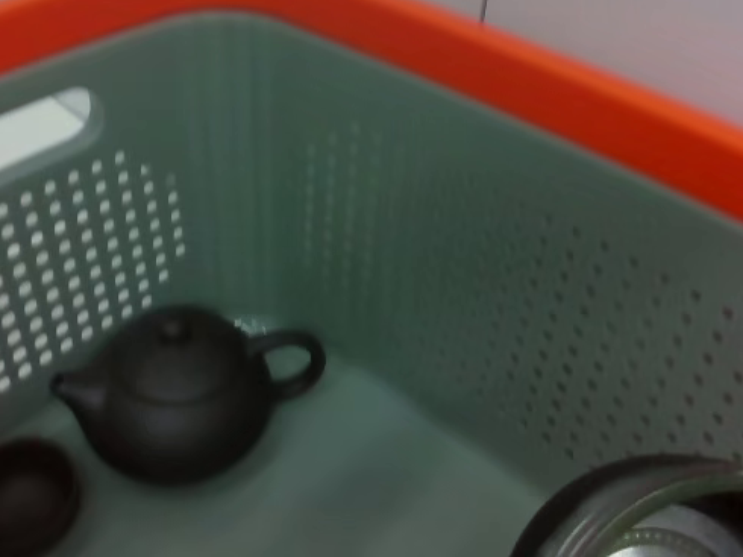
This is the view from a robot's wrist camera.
Query: Do you know how wide the dark teapot is?
Options: 1.6 inches | 3.2 inches
Result: 3.2 inches
Query: How much distance separates the camera from the dark teapot?
Options: 3.3 inches | 6.9 inches | 14.4 inches
Result: 14.4 inches
